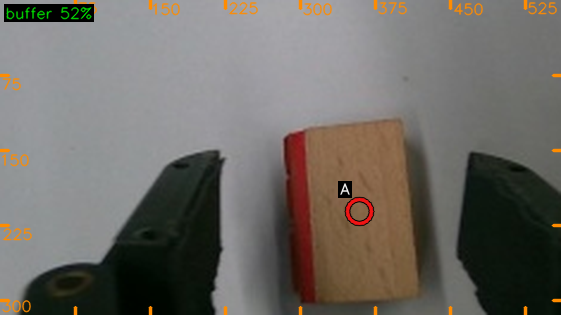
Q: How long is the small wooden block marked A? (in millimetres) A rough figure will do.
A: 35 mm
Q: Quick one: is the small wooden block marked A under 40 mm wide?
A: yes
